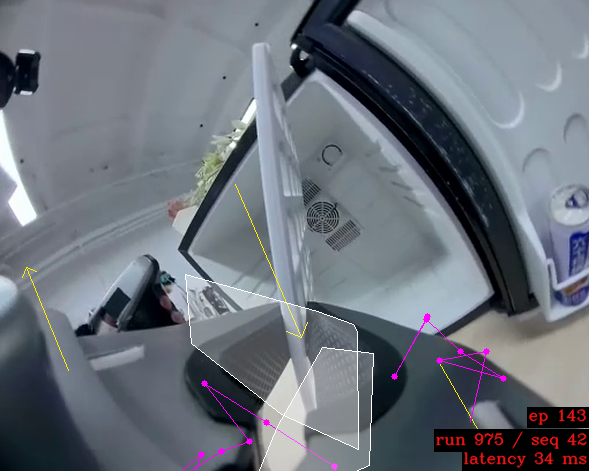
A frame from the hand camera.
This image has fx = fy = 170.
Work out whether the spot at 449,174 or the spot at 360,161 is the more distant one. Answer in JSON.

{"result": "spot at 360,161"}

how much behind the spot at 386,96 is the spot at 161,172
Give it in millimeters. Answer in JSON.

{"result_mm": 2870}

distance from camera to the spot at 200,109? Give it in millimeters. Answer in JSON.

{"result_mm": 2645}

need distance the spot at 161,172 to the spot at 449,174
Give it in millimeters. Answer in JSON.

{"result_mm": 4242}

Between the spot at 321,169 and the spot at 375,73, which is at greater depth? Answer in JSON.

{"result": "spot at 321,169"}

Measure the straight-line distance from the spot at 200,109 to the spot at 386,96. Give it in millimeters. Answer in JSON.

{"result_mm": 3897}

